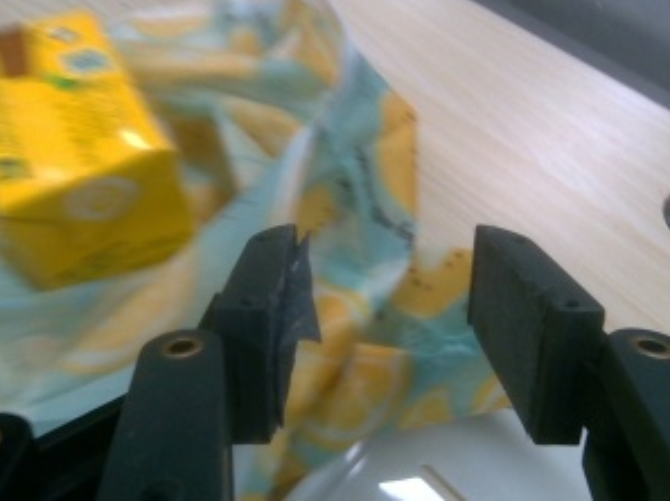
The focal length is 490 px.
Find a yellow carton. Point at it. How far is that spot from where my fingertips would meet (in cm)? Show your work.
Where the fingertips would meet: pixel (378, 258), depth: about 11.2 cm
Yellow carton: pixel (73, 156), depth: about 11.3 cm
Forward = object depth - fingertip depth = 11.3 - 11.2 = 0.1 cm
Right of the fingertips: about -7.1 cm
Down from the fingertips: about -2.3 cm
Straight-line distance = sqrt(forward^2 + right^2 + down^2) = sqrt(0.1^2 + (-7.1)^2 + (-2.3)^2) = 7.5 cm
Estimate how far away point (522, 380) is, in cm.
8.0
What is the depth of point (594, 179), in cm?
28.1
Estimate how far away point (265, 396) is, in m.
0.073
